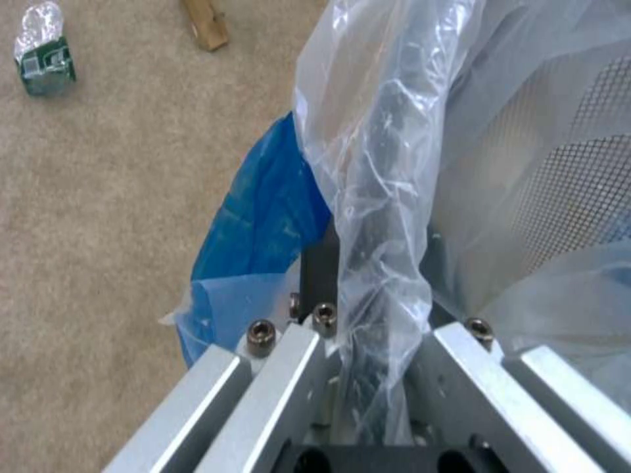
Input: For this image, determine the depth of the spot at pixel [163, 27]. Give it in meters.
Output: Roughly 0.626 meters.
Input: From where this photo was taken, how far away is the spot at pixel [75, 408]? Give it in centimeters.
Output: That's 38.8 centimeters.
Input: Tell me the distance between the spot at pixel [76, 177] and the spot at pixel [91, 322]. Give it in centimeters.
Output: roughly 18.6 centimeters
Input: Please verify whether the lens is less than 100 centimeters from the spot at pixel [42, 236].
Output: yes
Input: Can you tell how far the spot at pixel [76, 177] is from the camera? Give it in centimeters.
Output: Somewhere near 49.4 centimeters.
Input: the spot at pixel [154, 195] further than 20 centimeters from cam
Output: yes
